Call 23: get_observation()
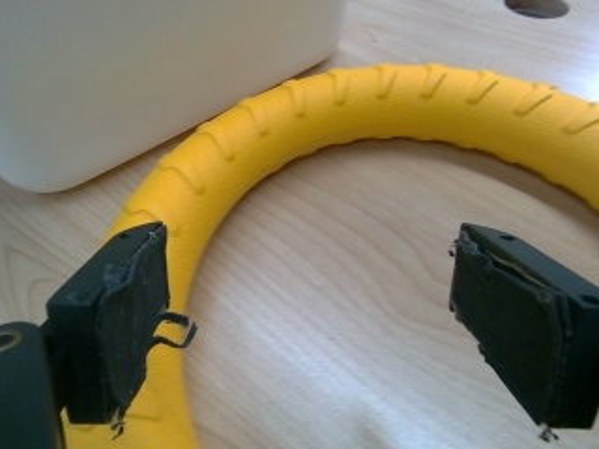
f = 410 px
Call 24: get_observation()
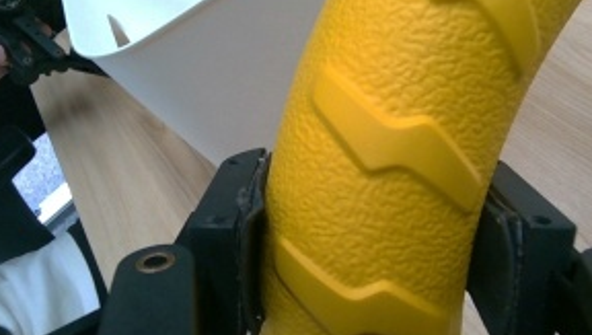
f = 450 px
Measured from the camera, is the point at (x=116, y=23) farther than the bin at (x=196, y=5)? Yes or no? Yes.
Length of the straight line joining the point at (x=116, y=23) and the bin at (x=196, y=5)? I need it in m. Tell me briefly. Best guess: 0.125m.
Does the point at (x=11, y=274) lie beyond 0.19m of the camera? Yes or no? Yes.
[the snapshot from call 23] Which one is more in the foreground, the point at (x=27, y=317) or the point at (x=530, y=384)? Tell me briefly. The point at (x=530, y=384) is nearer the lens.
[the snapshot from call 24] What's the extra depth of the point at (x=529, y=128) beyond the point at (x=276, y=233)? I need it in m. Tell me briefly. That's about 0.173m.
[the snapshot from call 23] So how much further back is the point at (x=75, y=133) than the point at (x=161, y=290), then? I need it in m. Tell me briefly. The point at (x=75, y=133) is 0.104m farther back.
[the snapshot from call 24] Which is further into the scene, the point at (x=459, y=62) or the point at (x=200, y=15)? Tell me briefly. The point at (x=200, y=15) is more distant.
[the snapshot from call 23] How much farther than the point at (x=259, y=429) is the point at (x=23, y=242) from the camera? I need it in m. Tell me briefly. Estimated 0.050m.
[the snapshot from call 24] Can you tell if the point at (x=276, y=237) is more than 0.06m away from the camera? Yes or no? Yes.
